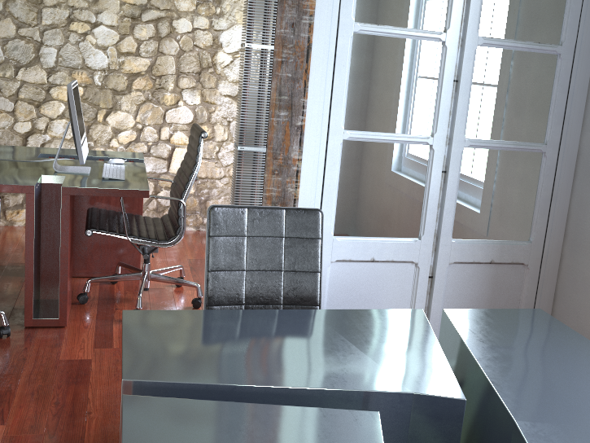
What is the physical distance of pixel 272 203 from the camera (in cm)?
294

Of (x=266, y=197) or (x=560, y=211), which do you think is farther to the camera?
(x=560, y=211)

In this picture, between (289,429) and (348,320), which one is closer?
(289,429)

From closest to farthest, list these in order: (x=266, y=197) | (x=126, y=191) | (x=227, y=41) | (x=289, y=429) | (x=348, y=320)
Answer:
1. (x=289, y=429)
2. (x=348, y=320)
3. (x=266, y=197)
4. (x=126, y=191)
5. (x=227, y=41)

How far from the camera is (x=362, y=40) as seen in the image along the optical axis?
2881mm

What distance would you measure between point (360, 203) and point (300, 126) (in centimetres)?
43

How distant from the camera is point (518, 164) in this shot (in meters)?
3.17

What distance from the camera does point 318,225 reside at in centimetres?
266

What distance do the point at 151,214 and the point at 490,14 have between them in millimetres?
3557

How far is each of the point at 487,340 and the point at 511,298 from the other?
3.92 ft

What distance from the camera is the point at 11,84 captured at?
17.6 feet

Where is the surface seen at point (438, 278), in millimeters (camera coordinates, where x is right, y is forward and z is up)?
(639, 3197, -256)

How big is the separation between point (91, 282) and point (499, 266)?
7.32 feet

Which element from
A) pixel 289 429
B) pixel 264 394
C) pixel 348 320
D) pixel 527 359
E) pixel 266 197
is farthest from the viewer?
pixel 266 197

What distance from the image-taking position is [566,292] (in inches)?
129

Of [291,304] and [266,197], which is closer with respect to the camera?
[291,304]

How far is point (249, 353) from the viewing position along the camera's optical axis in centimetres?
197

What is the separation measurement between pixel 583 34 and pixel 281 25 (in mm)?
1344

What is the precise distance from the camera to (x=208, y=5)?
554cm

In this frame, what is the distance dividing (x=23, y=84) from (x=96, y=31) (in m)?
0.66

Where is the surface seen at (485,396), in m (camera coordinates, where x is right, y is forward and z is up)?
(0.51, 1.94, -0.47)

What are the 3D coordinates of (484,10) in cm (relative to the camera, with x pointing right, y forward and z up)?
(79, 297, 88)

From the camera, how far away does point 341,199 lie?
9.91ft
